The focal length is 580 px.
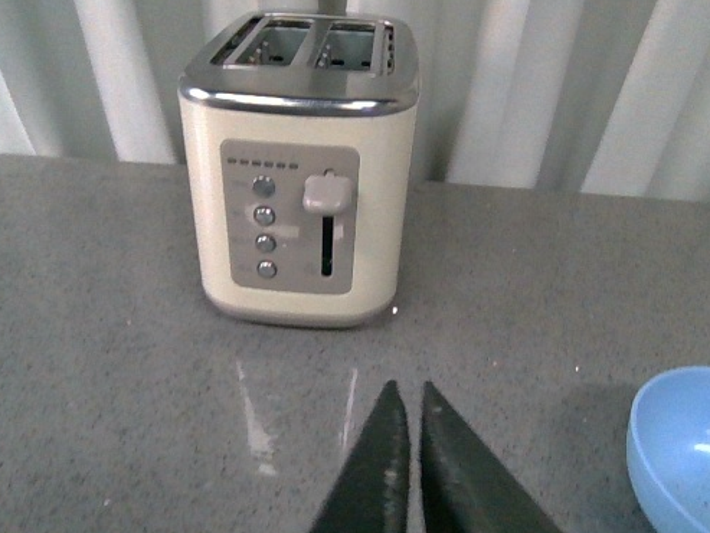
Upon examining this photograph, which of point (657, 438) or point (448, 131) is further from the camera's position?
point (448, 131)

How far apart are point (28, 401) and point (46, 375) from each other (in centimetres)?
2.4

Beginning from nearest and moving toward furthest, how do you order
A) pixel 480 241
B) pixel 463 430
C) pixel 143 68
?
pixel 463 430 < pixel 480 241 < pixel 143 68

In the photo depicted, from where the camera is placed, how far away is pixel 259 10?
0.56 m

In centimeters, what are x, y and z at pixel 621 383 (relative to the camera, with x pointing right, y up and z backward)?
(18.9, -8.3, -40.4)

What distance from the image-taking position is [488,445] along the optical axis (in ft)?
1.16

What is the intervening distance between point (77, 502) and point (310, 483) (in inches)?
5.03

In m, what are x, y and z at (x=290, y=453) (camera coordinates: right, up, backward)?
(-0.039, -0.112, -0.342)

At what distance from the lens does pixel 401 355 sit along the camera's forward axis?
0.42m

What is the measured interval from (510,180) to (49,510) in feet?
1.80

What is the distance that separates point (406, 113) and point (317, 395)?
7.48 inches

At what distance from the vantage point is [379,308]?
42.6cm

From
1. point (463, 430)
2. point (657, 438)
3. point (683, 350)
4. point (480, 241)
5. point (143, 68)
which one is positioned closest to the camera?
point (463, 430)

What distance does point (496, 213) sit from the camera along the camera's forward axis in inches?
24.16

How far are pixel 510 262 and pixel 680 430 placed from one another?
0.732 feet

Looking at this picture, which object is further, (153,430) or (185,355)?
(185,355)

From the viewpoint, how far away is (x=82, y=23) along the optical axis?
593 millimetres

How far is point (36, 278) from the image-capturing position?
48.1 cm

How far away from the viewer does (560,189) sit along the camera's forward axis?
0.68 m

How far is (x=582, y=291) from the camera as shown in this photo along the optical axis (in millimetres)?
499

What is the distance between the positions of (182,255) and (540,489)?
0.35 meters

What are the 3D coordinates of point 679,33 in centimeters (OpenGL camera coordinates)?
(31.1, 22.3, -55.5)
